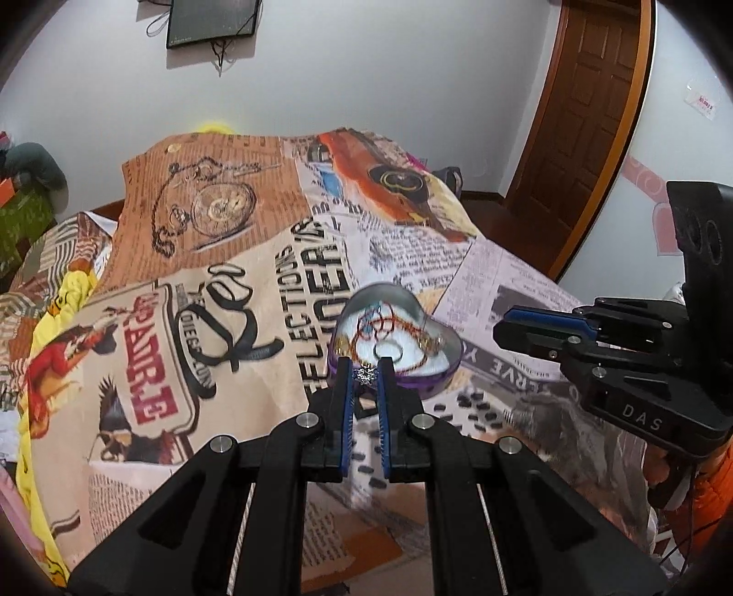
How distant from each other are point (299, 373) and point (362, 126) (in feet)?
4.822

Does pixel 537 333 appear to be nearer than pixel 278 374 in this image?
Yes

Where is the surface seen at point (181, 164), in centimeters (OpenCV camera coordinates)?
(-37.2, -26.2, 42.8)

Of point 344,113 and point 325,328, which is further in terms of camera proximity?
point 344,113

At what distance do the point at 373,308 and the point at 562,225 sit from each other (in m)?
1.933

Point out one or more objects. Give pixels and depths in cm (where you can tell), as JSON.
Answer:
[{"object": "wooden door", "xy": [591, 101]}, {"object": "purple heart-shaped tin", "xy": [435, 380], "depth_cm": 18.2}, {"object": "bedspread", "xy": [220, 284], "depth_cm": 26.9}, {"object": "small silver snowflake earring", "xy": [365, 375]}]

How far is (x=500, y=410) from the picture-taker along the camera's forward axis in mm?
191

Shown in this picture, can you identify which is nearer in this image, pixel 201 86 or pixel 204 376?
pixel 204 376

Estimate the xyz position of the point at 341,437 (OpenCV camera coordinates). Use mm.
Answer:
(-8, 43, 77)

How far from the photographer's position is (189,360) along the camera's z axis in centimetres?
20.0

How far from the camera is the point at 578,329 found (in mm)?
125

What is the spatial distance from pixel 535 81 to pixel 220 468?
2377mm

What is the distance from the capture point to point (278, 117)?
43.47 inches

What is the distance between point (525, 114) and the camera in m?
1.520

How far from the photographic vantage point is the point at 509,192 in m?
1.928

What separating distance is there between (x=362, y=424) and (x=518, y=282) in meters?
0.256

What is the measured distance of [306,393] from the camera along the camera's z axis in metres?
0.181

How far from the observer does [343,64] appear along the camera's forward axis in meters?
1.012
